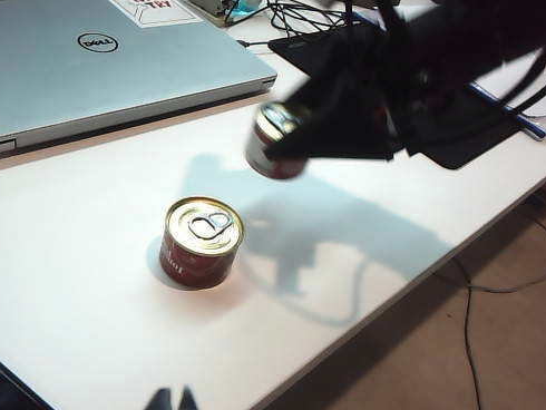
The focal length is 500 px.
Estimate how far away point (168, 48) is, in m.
0.55
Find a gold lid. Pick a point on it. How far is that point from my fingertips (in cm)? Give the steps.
Where the fingertips would meet: pixel (174, 409), depth ≈ 9.5 cm
Gold lid: pixel (205, 226), depth ≈ 34.0 cm
Ahead = object depth − fingertip depth = 34.0 − 9.5 = 24.5 cm
Right of the fingertips ≈ -0.3 cm
Down from the fingertips ≈ -2.4 cm
Straight-line distance = √(ahead² + right² + down²) = √(24.5² + (-0.3)² + (-2.4)²) = 24.6 cm
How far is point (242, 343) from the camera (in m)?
0.32
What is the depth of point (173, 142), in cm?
46.2
